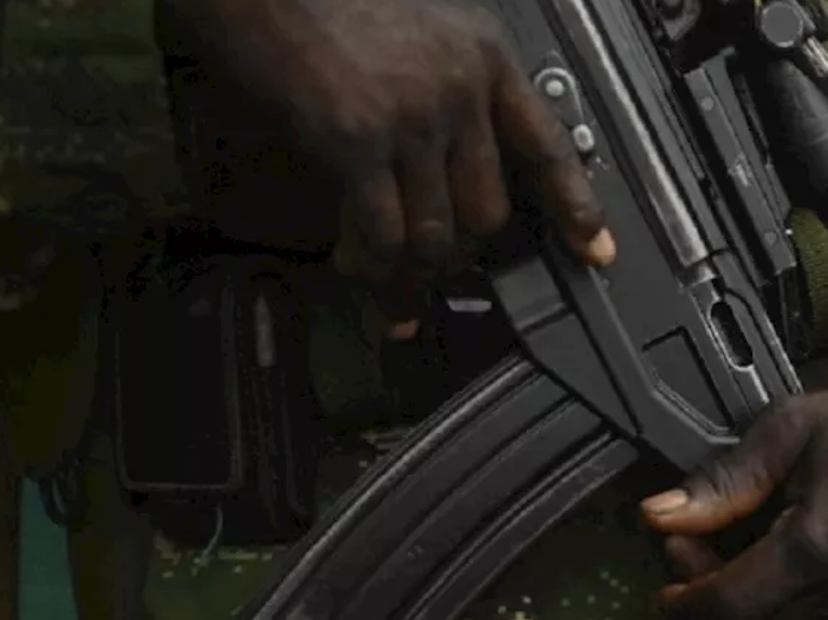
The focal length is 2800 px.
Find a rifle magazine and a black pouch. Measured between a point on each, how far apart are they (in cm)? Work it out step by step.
Rifle magazine: at (435, 528), depth: about 137.6 cm
Black pouch: at (215, 399), depth: about 135.4 cm
Offset across the image: about 12.2 cm
Depth offset = 137.6 - 135.4 = 2.2 cm
Straight-line distance = sqrt(offset across the image^2 + depth offset^2) = sqrt(12.2^2 + 2.2^2) = 12.4 cm
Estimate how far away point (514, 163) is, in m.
1.327
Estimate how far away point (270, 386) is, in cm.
136.5
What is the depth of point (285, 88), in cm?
125.8
